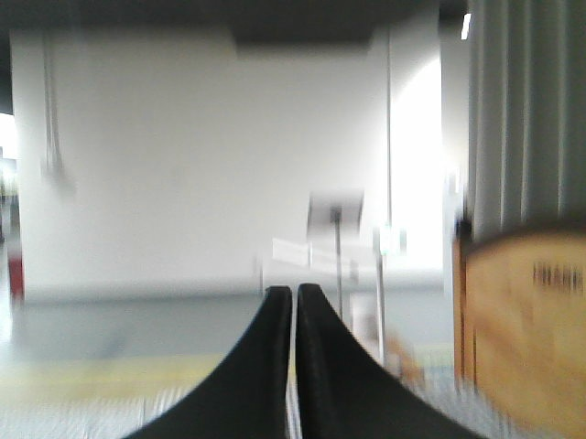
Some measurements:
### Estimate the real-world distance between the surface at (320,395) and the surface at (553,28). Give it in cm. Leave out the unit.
139

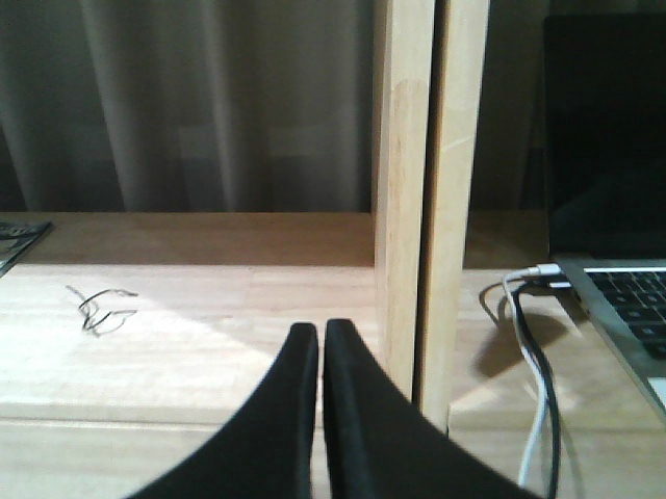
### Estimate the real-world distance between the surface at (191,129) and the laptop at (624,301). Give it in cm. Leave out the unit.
51

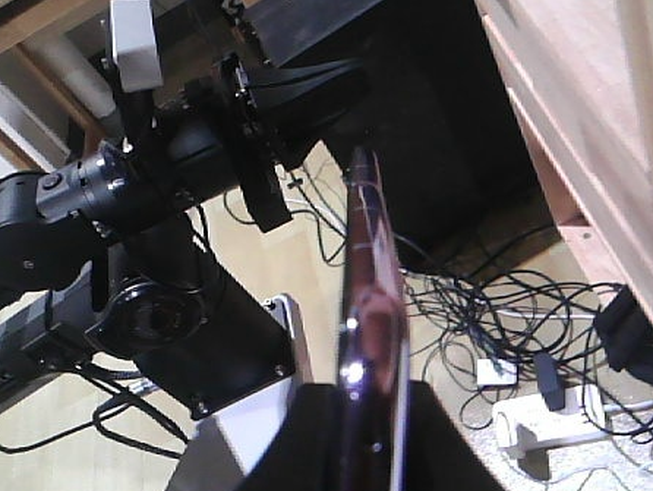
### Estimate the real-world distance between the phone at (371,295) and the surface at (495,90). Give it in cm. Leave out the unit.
133

